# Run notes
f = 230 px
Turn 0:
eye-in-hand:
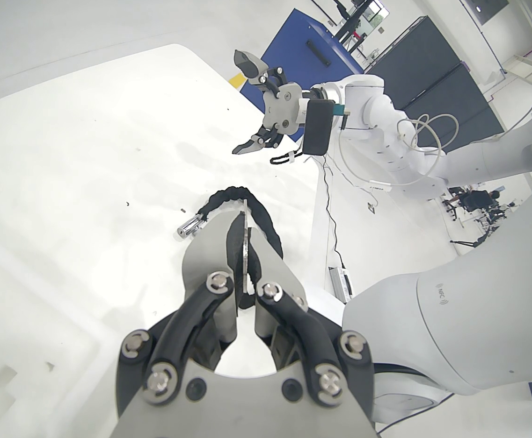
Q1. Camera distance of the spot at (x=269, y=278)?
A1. 0.094 m or so.

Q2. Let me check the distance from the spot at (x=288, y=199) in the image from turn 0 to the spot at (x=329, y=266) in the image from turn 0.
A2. About 1.243 m, straight-line.

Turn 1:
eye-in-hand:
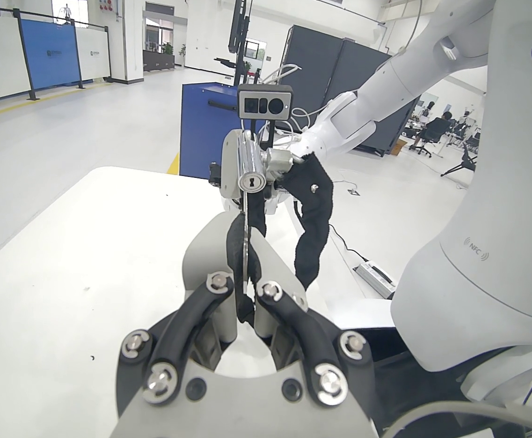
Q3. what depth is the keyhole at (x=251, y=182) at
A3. It's roughly 0.152 m from the lens.

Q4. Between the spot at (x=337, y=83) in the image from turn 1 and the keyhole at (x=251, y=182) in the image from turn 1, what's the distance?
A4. 4.063 m

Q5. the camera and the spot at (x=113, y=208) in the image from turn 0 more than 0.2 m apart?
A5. Yep.

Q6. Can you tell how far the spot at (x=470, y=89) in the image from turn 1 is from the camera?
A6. Estimated at 5.530 m.

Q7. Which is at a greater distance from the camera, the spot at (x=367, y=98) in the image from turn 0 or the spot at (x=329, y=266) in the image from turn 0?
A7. Farther: the spot at (x=329, y=266) in the image from turn 0

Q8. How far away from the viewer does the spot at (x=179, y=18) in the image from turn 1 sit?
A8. Roughly 5.473 m.

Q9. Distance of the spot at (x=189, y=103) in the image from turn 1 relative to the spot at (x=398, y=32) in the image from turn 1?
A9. They're about 6.964 m apart.

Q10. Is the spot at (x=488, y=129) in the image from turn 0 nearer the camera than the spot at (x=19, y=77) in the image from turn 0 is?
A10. Nope.

